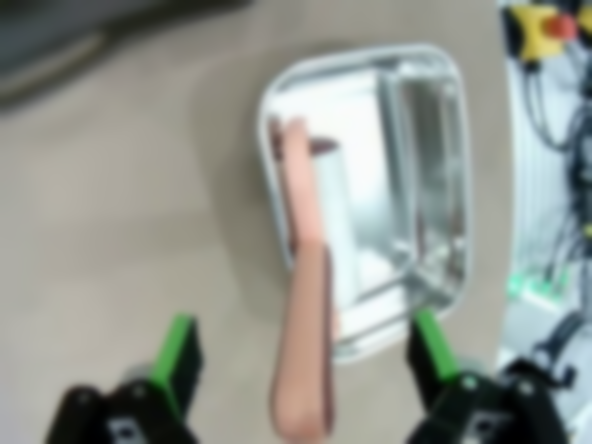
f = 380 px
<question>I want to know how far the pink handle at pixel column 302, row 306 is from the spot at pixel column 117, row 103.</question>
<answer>The vector from the pink handle at pixel column 302, row 306 to the spot at pixel column 117, row 103 has a length of 6.1 inches.</answer>
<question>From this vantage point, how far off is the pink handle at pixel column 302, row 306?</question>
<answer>From where the picture was taken, the pink handle at pixel column 302, row 306 is about 5.4 inches away.</answer>
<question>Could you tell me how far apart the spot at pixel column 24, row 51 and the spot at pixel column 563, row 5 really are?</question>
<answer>In the real scene, the spot at pixel column 24, row 51 and the spot at pixel column 563, row 5 are separated by 28.5 inches, point to point.</answer>
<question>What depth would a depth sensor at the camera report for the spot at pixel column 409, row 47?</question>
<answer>Seen from the camera, the spot at pixel column 409, row 47 lies at a depth of 7.2 inches.</answer>
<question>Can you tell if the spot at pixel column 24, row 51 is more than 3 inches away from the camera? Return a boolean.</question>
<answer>True</answer>
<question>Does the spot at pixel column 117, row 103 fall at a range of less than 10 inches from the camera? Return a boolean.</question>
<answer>True</answer>
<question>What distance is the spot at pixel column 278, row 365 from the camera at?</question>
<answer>Along the camera's viewing axis, the spot at pixel column 278, row 365 is 4.5 inches out.</answer>
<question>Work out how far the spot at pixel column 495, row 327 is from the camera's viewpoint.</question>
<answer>The spot at pixel column 495, row 327 has a depth from the camera of 15.0 inches.</answer>
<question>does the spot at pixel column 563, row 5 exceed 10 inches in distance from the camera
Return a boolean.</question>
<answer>True</answer>
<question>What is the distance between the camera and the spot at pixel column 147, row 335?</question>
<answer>The spot at pixel column 147, row 335 appears at a camera distance of 9.5 inches.</answer>
